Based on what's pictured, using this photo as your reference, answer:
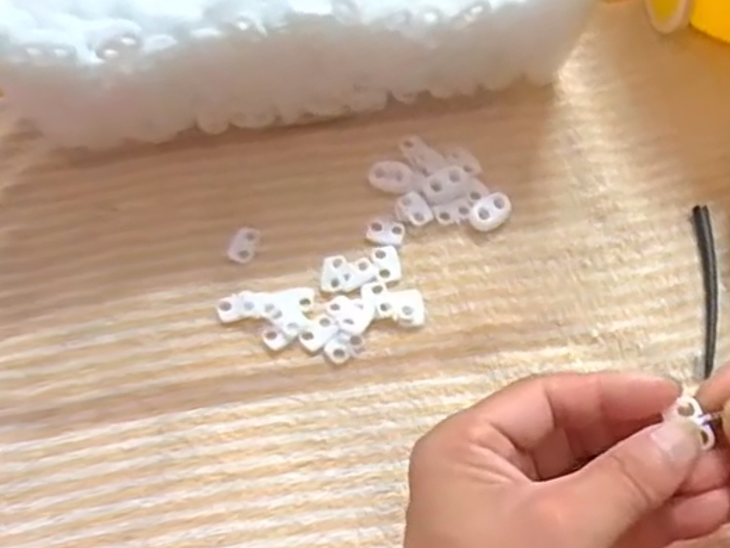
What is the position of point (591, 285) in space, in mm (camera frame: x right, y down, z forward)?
(105, 6, 365)

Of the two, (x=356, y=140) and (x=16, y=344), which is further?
(x=356, y=140)

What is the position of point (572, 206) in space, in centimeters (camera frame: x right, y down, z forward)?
(10.0, -3.2, 38.4)

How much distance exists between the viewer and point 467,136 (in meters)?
0.401

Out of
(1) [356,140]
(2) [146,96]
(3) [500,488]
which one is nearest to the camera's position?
(3) [500,488]

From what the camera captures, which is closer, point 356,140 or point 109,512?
point 109,512

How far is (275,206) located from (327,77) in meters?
0.067

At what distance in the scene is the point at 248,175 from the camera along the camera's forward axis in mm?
398

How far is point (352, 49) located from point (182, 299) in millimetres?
136

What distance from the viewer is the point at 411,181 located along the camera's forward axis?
15.11 inches

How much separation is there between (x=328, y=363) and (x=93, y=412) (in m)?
0.106

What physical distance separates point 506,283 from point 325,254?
86 mm

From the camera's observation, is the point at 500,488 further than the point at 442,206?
No

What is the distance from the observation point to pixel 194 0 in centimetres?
34.2

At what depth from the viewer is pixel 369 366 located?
35.0 centimetres

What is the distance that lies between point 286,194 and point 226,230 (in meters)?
0.035

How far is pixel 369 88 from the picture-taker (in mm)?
381

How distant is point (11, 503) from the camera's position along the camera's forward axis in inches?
12.68

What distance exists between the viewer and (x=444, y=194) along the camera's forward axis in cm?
38.3

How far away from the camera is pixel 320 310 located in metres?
0.361

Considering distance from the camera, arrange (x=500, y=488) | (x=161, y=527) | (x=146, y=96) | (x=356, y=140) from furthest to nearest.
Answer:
(x=356, y=140), (x=146, y=96), (x=161, y=527), (x=500, y=488)

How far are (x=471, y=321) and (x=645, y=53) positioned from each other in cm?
18.4

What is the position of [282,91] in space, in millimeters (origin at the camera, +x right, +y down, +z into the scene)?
(-38, -84, 369)
